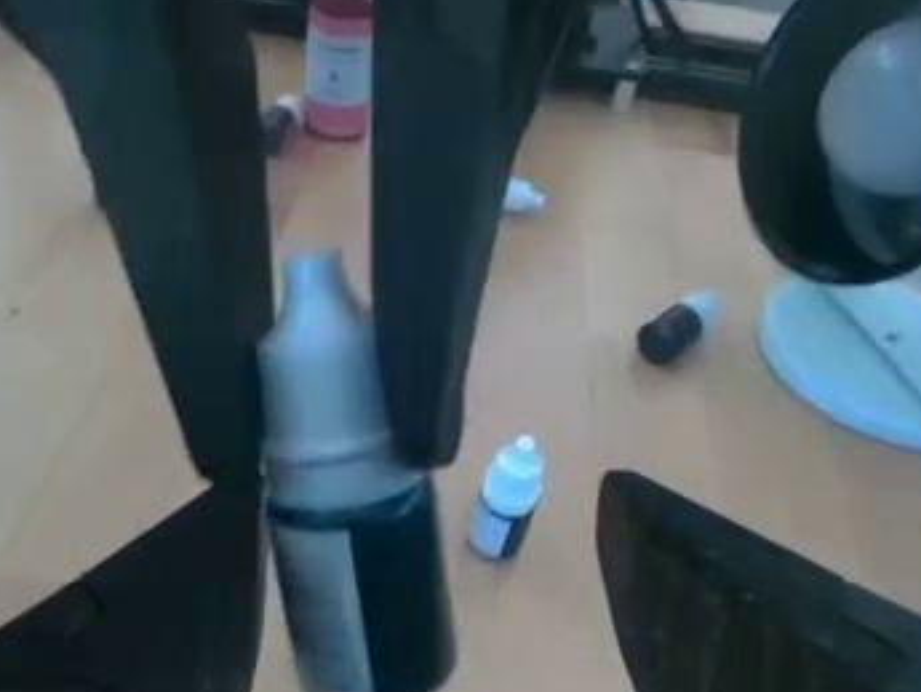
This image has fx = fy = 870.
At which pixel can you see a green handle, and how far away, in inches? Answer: not visible
Check whether the camera can see a small dark dropper bottle. Yes or no? Answer: yes
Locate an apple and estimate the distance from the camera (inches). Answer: no apple visible
